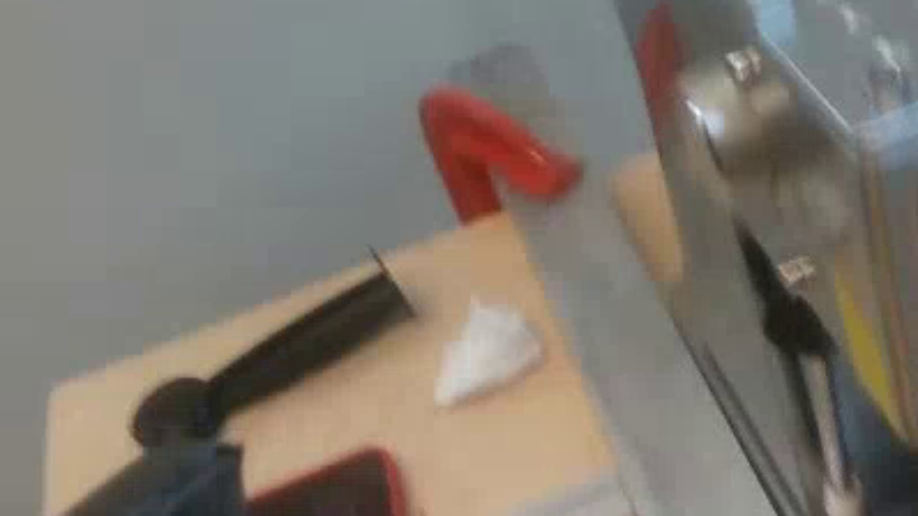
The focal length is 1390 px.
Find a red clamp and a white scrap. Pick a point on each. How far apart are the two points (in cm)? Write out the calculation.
Red clamp: pixel (471, 137), depth ≈ 75.1 cm
White scrap: pixel (497, 344), depth ≈ 69.3 cm
Offset across the image ≈ 10.8 cm
Depth offset = 75.1 - 69.3 = 5.8 cm
Straight-line distance = √(offset across the image² + depth offset²) = √(10.8² + 5.8²) = 12.3 cm
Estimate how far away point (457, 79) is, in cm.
81.9
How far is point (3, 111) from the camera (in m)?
0.921
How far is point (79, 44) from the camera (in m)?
0.911
